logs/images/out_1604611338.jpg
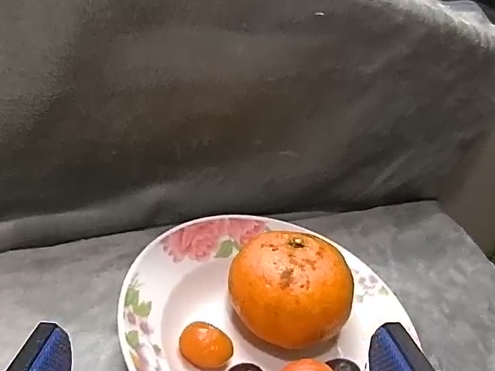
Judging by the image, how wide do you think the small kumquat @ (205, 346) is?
2.9 centimeters
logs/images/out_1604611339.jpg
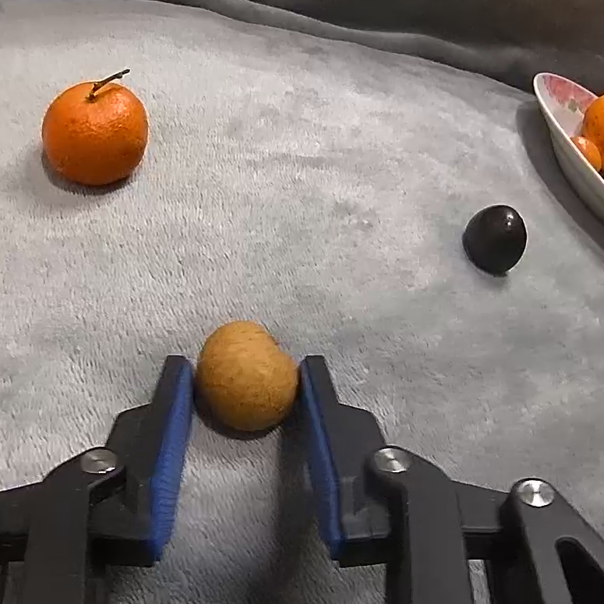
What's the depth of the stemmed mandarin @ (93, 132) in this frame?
14.3 centimeters
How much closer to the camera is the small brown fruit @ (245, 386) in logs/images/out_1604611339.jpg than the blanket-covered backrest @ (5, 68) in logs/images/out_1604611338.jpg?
9.2 centimeters
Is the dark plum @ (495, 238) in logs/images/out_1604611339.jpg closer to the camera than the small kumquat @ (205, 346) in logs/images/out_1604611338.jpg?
yes
